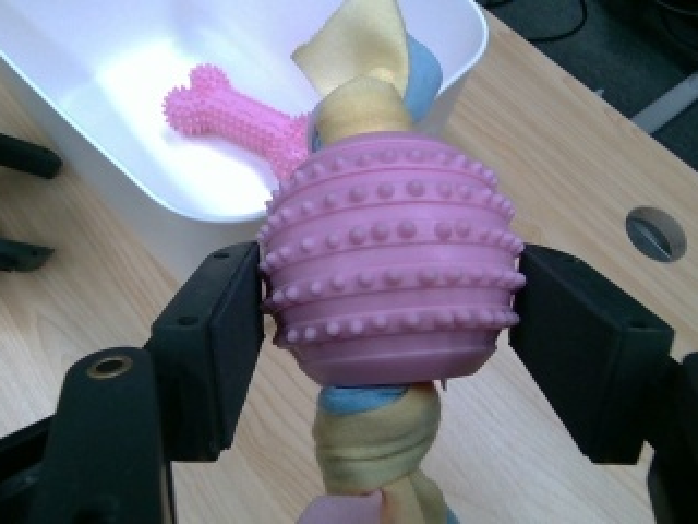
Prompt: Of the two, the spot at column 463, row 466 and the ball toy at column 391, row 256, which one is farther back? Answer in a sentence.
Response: Of the pair the spot at column 463, row 466 and the ball toy at column 391, row 256, the one farther out is the spot at column 463, row 466.

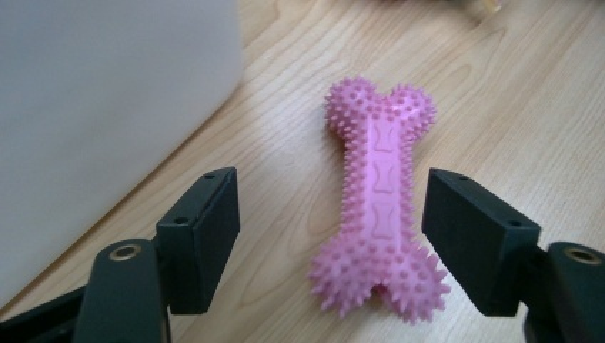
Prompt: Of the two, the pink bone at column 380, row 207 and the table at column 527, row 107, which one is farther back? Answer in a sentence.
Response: Of the pair the pink bone at column 380, row 207 and the table at column 527, row 107, the one farther out is the table.

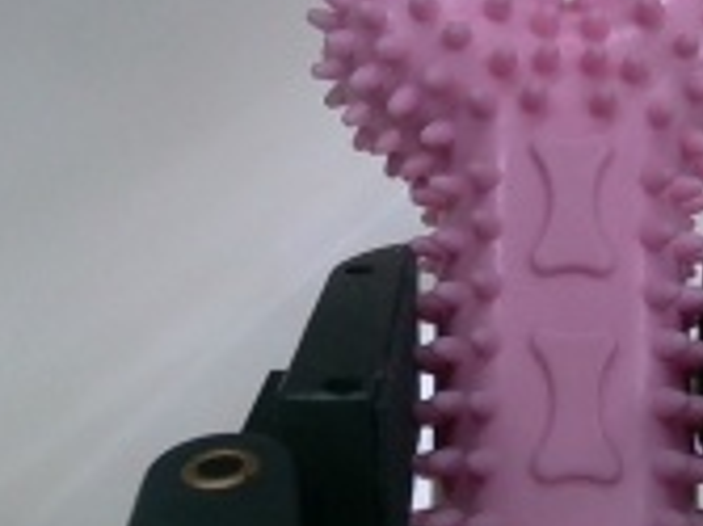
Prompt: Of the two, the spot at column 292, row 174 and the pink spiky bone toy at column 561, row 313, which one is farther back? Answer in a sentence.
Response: Of the pair the spot at column 292, row 174 and the pink spiky bone toy at column 561, row 313, the one farther out is the spot at column 292, row 174.

